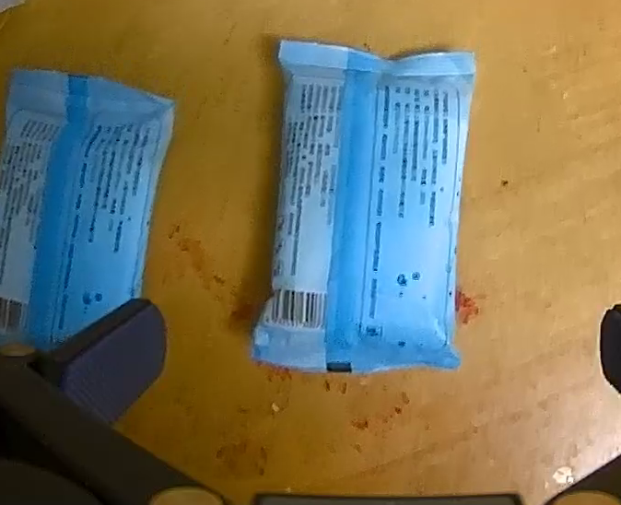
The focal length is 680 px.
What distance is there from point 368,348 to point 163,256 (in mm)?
89

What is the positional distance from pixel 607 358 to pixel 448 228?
0.369 feet

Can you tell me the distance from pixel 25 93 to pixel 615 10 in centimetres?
25.6

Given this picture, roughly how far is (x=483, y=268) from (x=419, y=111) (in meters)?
0.066

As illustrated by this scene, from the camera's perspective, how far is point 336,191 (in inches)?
9.55

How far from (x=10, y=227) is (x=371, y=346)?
15.1 centimetres

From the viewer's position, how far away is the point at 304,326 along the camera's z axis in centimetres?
24.5

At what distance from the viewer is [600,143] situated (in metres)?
0.257

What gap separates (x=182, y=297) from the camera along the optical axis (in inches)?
10.62

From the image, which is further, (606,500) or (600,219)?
(600,219)

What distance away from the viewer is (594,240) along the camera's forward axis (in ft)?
0.842

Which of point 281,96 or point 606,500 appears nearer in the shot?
point 606,500

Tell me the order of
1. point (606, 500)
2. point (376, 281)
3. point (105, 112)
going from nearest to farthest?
point (606, 500), point (376, 281), point (105, 112)

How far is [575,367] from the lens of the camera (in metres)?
0.256

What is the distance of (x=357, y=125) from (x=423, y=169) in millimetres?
29

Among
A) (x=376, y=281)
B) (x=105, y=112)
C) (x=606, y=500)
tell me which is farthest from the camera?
(x=105, y=112)

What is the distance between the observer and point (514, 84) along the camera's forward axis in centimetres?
26.1

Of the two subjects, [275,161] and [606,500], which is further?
[275,161]

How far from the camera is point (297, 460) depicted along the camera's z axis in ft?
0.866

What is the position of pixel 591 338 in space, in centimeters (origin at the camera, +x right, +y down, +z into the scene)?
(11.0, 3.7, 25.6)

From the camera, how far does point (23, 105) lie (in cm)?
26.9

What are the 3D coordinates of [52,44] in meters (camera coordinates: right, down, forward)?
(-0.116, -0.088, 0.279)

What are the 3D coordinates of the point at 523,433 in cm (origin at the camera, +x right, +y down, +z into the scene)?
(8.3, 7.4, 25.7)
